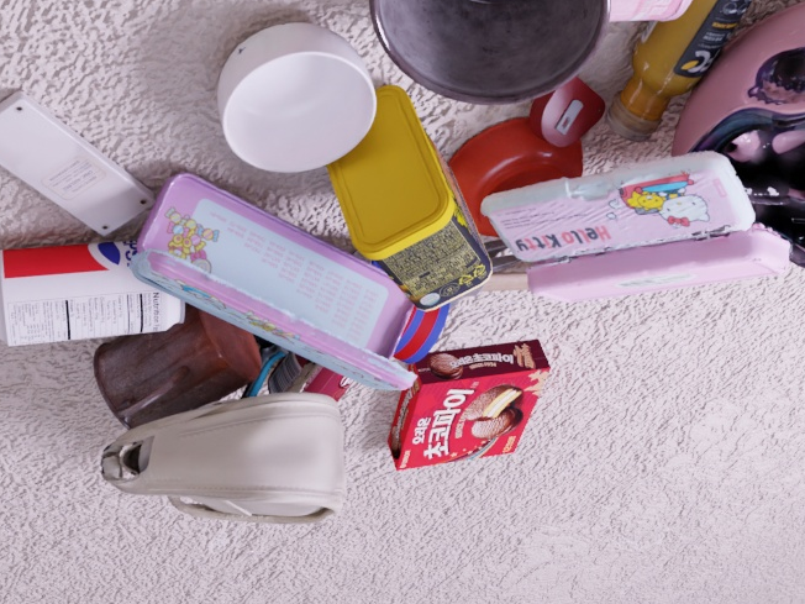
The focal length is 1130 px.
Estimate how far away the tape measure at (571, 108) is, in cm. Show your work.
Edge pixels: (588, 86), (540, 137)
Actual size ≈ 5.3 cm
Size in the image = sqrt((588 - 540)^2 + (137 - 86)^2) = 70 px
Depth = focal length * actual size / size in the image = 1130 * 5.3 / 70 = 85.6 cm
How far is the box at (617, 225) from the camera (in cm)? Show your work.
Edge pixels: (482, 202), (789, 261)
Actual size ≈ 23.8 cm
Size in the image = sqrt((789 - 482)^2 + (261 - 202)^2) = 313 px
Depth = focal length * actual size / size in the image = 1130 * 23.8 / 313 = 85.9 cm
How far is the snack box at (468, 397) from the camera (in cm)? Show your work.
Edge pixels: (394, 413), (541, 392)
Actual size ≈ 15.0 cm
Size in the image = sqrt((541 - 394)^2 + (413 - 392)^2) = 148 px
Depth = focal length * actual size / size in the image = 1130 * 15.0 / 148 = 114.5 cm
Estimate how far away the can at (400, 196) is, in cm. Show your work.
Edge pixels: (375, 92), (470, 293)
Actual size ≈ 16.0 cm
Size in the image = sqrt((470 - 375)^2 + (293 - 92)^2) = 222 px
Depth = focal length * actual size / size in the image = 1130 * 16.0 / 222 = 81.4 cm
